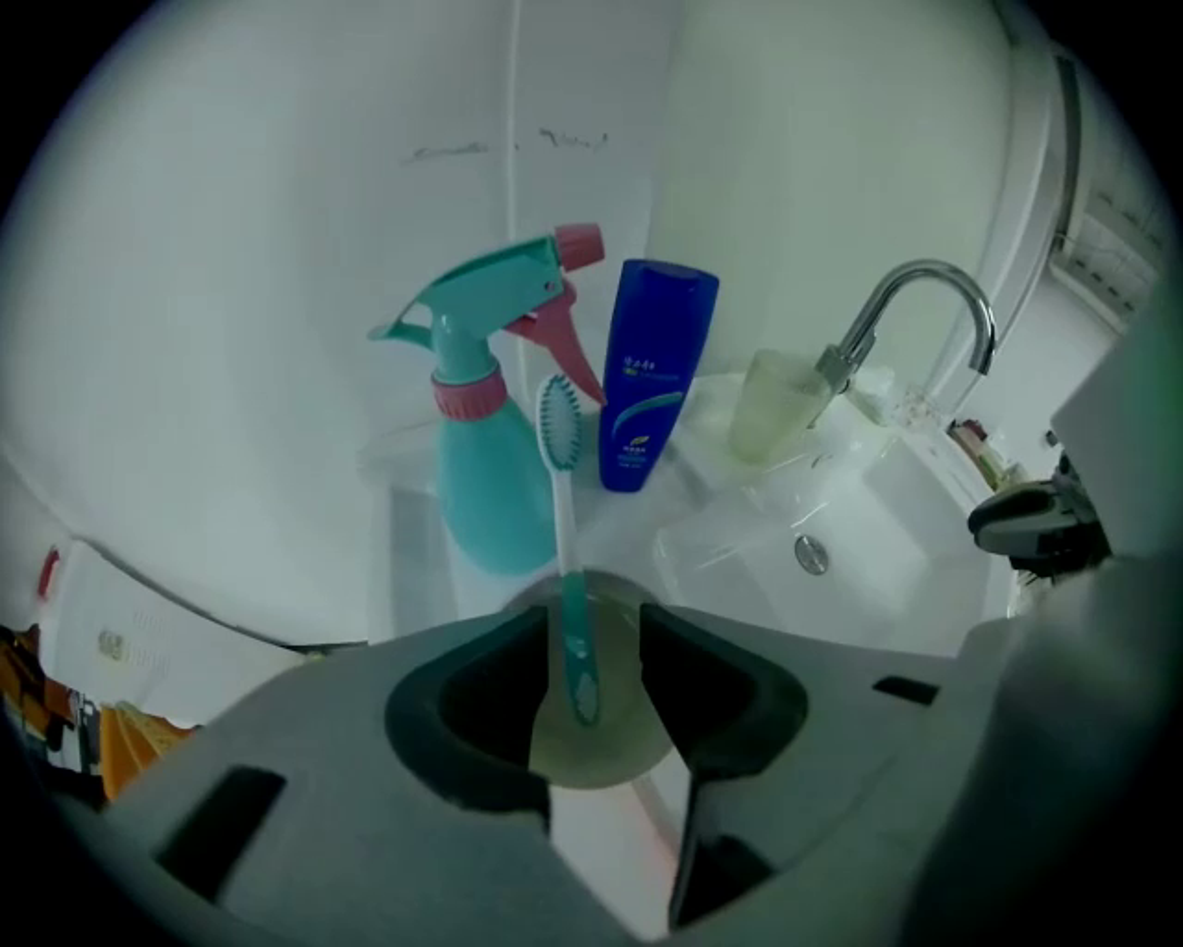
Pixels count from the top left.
The width across the blue bottle at (647, 380) works out to 5.2 cm.
Ranking the teal spray bottle at (485, 454) and the blue bottle at (647, 380) by depth, the farther comes out as the blue bottle.
Of the toothbrush at (564, 537) and the translucent cup at (777, 407), the lower depth value goes to the toothbrush.
